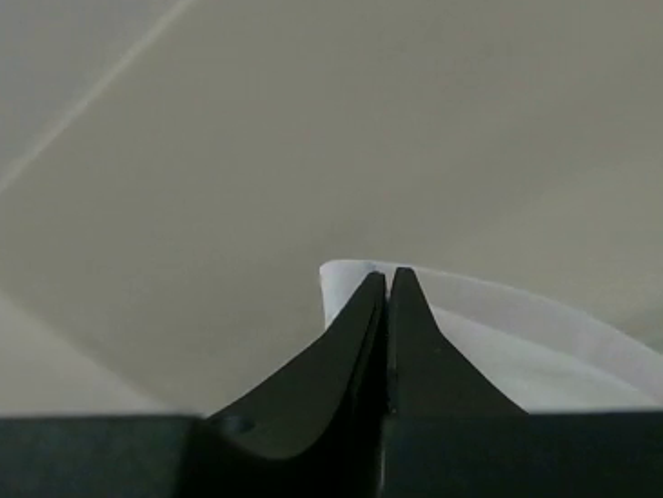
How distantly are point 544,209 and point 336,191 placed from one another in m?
0.196

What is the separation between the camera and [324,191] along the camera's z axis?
695mm

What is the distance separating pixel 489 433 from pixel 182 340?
0.949 metres

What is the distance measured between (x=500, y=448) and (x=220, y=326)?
89.1cm

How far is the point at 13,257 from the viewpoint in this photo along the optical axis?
921mm

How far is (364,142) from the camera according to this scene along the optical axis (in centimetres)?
63.5

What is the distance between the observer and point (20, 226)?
869 millimetres

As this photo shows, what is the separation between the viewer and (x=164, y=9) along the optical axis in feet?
1.967

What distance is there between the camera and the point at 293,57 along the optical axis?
593mm

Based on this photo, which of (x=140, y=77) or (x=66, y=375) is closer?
(x=140, y=77)

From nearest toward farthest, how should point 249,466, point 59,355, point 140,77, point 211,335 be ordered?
1. point 249,466
2. point 140,77
3. point 211,335
4. point 59,355

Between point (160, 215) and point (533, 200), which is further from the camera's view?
point (160, 215)

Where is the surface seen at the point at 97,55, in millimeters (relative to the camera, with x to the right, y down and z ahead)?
(-209, -175, 655)

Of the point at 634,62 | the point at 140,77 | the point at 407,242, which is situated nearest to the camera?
the point at 634,62

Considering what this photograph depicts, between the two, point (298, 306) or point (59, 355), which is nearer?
point (298, 306)

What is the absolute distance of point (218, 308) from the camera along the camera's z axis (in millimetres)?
884

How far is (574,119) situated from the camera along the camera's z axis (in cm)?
55.7

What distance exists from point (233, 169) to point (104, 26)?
0.564ft

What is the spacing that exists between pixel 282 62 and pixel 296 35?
3.1 centimetres

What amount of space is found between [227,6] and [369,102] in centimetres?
13.9

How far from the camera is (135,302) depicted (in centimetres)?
92.1

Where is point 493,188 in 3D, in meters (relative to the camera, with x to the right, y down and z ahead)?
(0.146, -0.055, 0.633)

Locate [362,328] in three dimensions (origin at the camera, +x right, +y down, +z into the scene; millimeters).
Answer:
(5, 12, 113)
